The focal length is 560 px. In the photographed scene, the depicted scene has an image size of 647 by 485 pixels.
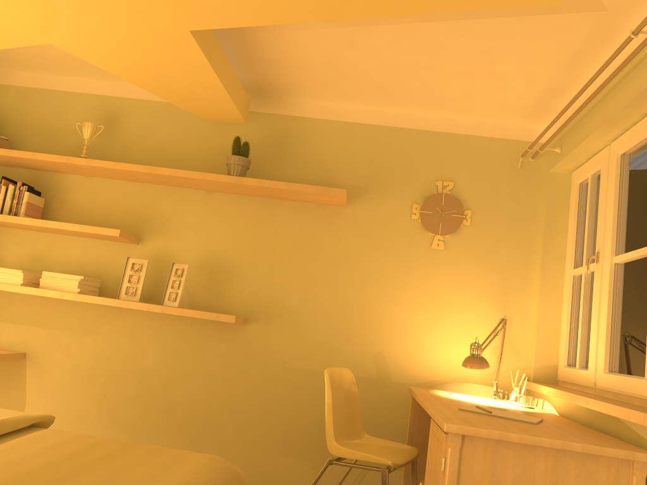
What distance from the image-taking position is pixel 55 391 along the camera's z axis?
343 centimetres

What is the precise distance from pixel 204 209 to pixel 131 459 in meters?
1.87

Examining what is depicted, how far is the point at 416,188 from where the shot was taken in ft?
11.5

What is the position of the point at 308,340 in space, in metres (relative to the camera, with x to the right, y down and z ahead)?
(-0.09, 0.59, 3.39)

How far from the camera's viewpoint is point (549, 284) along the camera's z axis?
3303mm

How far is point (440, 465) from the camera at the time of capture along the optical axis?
190 centimetres

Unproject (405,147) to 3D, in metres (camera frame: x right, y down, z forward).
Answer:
(0.52, -0.60, 3.55)

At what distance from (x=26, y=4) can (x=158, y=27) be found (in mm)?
563

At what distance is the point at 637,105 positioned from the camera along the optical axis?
2424mm

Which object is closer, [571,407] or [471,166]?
[571,407]

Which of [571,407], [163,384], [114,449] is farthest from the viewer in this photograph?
[163,384]

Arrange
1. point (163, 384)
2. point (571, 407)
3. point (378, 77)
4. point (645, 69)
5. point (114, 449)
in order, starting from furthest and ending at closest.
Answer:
point (163, 384)
point (378, 77)
point (571, 407)
point (645, 69)
point (114, 449)

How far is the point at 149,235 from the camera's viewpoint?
11.7ft

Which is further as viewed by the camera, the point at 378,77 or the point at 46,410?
the point at 46,410

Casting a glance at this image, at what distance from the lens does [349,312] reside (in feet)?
11.2

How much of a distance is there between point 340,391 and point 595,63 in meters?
2.04

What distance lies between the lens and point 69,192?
3.64m

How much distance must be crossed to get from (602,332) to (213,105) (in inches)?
93.9

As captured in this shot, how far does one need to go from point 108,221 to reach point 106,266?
0.29 m

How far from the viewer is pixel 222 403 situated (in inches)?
132

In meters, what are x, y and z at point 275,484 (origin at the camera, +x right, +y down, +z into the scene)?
(-0.28, 1.41, 3.26)

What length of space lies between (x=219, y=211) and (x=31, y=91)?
5.11 feet
